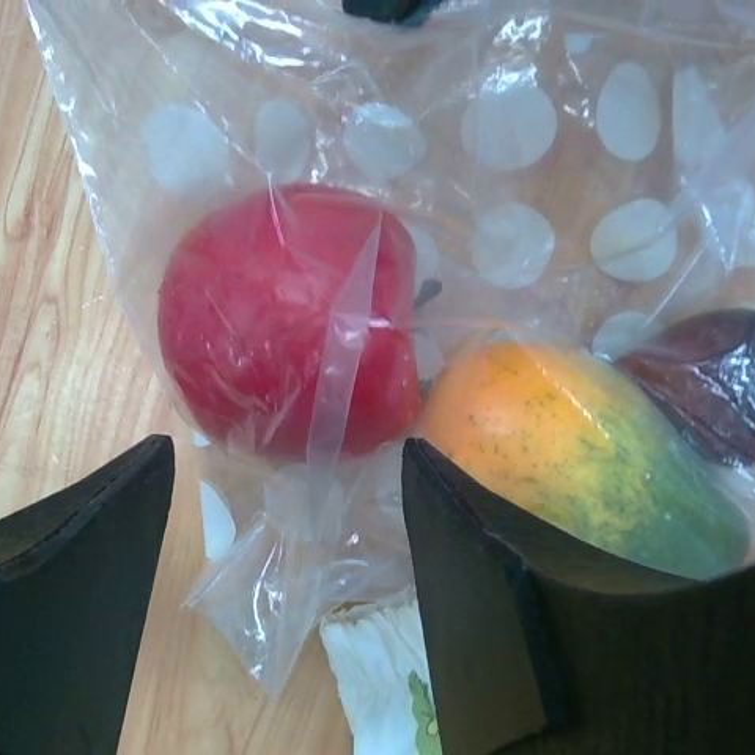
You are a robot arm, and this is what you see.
Is the dark purple fruit at column 727, row 373 still farther away than 0.7 in along the line the tool tip is pointing?

Yes.

Based on this wrist cam shot, is the dark purple fruit at column 727, row 373 left of where the TCP is now?

No.

